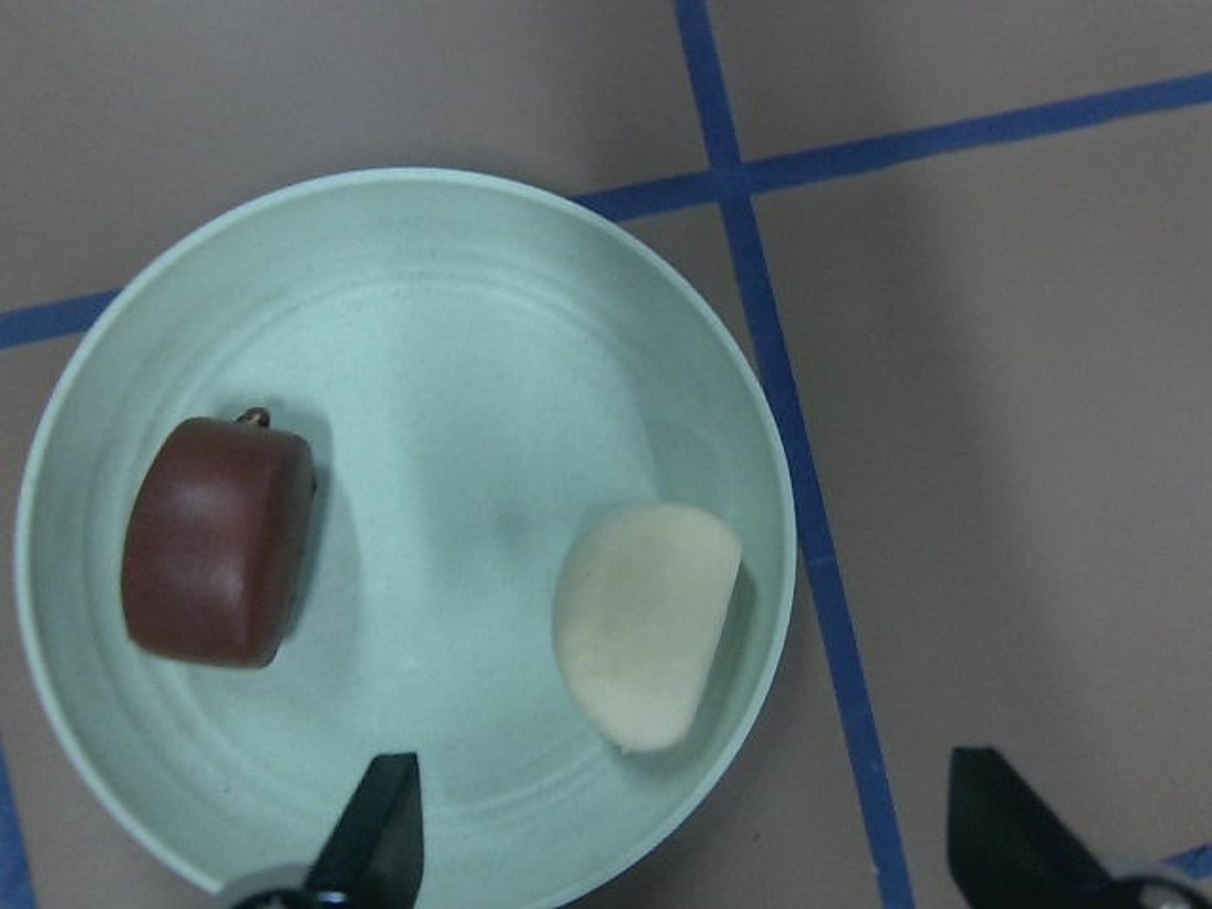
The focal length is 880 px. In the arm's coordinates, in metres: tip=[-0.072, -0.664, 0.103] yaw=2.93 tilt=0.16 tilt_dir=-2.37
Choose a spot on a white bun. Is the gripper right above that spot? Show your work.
White bun: pixel (648, 622)
Going straight down, the gripper lands at: (641, 697)
Gap right in the image: about 0.001 m
Gap up in the image: about 0.019 m
Image right, in the arm's axes = (cos(yaw), sin(yaw)) = (cos(2.93), sin(2.93)) = (-0.978, 0.210)
Image up, in the arm's axes = (-sin(yaw), cos(yaw)) = (-0.210, -0.978)
Move = gap right * image right + gap up * image up = 0.001 * (-0.978, 0.210) + 0.019 * (-0.210, -0.978) = (-0.005, -0.018) m
New position = tip + move = (-0.072, -0.664) + (-0.005, -0.018) = (-0.077, -0.682) m
Distance to move = sqrt((-0.005)^2 + (-0.018)^2) = 0.019 m
Lined up (within 0.02 m)? 0.019 < 0.02, so yes
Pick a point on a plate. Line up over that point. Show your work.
Plate: pixel (474, 360)
Going straight down, the gripper lands at: (641, 697)
Gap right in the image: about -0.044 m
Gap up in the image: about 0.089 m
Image right, in the arm's axes = (cos(yaw), sin(yaw)) = (cos(2.93), sin(2.93)) = (-0.978, 0.210)
Image up, in the arm's axes = (-sin(yaw), cos(yaw)) = (-0.210, -0.978)
Move = gap right * image right + gap up * image up = -0.044 * (-0.978, 0.210) + 0.089 * (-0.210, -0.978) = (0.024, -0.096) m
New position = tip + move = (-0.072, -0.664) + (0.024, -0.096) = (-0.048, -0.760) m
Distance to move = sqrt(0.024^2 + (-0.096)^2) = 0.099 m
Already lined up (within 0.02 m)? 0.099 >= 0.02, so no
